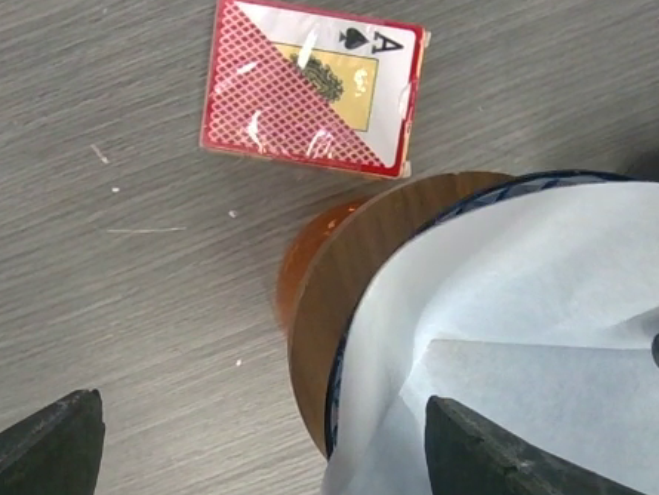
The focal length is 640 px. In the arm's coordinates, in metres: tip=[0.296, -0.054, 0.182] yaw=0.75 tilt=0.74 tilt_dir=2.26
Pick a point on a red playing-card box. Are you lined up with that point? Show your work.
Red playing-card box: pixel (311, 80)
Where the gripper would land if lowered vertically: (247, 317)
Offset right in the picture ≈ 0.029 m
Offset up in the picture ≈ 0.107 m
Picture right, in the arm's axes = (cos(yaw), sin(yaw)) = (cos(0.75), sin(0.75)) = (0.732, 0.682)
Picture up, in the arm's axes = (-sin(yaw), cos(yaw)) = (-0.682, 0.732)
Move = offset right × picture right + offset up × picture up = 0.029 × (0.732, 0.682) + 0.107 × (-0.682, 0.732) = (-0.052, 0.098) m
Goal = tip + move = (0.296, -0.054) + (-0.052, 0.098) = (0.244, 0.044) m
Distance to move = √((-0.052)² + 0.098²) = 0.111 m
Lined up (within 0.02 m)? 0.111 ≥ 0.02, so no
